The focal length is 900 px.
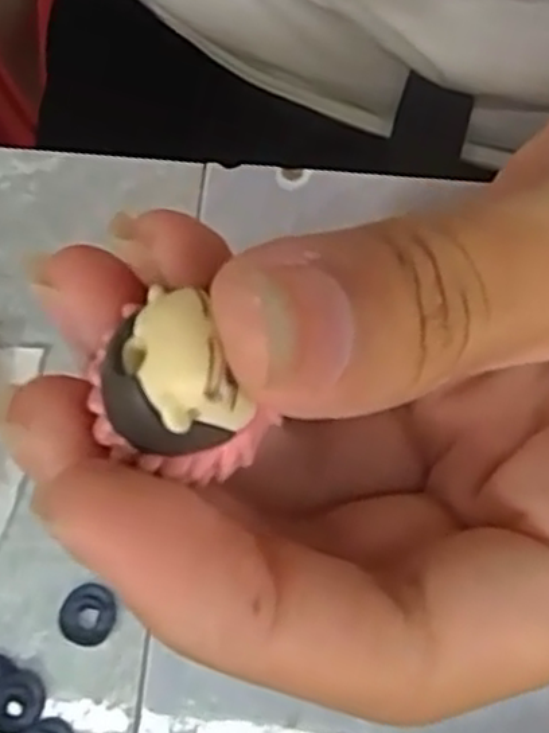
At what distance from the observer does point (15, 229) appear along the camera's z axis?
0.533 ft

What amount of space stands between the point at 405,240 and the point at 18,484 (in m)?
0.088

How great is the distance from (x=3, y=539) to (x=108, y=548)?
76 mm

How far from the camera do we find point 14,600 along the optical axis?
150mm

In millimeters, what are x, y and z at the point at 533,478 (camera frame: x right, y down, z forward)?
(31, 13, 110)

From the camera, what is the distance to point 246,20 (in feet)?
1.090

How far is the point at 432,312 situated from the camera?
9.2 centimetres

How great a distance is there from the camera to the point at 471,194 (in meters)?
0.157

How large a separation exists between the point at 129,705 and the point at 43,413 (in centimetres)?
7.4

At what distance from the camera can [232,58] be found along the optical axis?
1.131 feet

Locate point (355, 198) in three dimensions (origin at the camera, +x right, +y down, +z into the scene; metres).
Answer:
(0.015, -0.031, 0.162)

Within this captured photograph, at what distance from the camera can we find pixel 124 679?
148 millimetres

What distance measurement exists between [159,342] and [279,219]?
0.082m

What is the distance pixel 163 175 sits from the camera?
0.165m

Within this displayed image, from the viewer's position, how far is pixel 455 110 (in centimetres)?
30.1

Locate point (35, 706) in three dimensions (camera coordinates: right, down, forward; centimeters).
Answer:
(-3.8, 5.3, 14.5)
